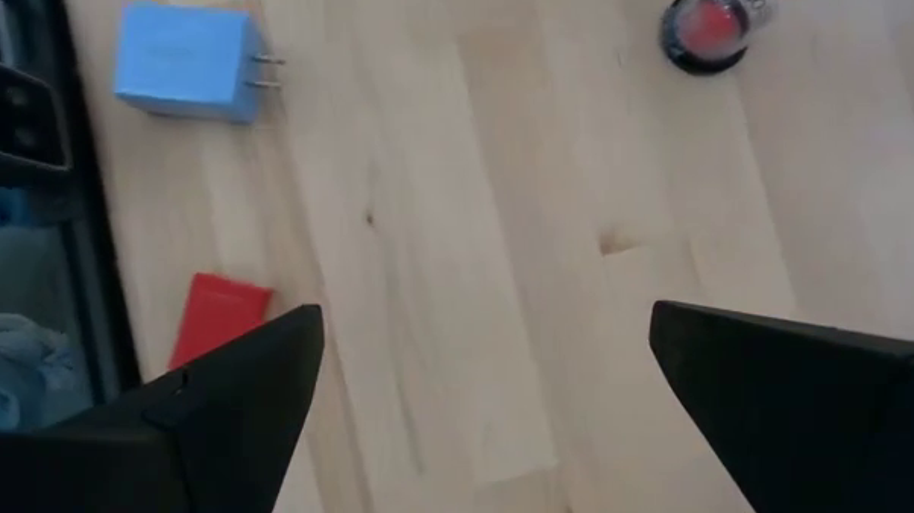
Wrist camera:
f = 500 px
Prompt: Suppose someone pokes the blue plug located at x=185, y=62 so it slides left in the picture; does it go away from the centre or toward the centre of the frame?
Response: away from the centre

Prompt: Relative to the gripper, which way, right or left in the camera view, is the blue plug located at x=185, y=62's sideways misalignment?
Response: left

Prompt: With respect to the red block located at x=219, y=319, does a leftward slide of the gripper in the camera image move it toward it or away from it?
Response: toward it

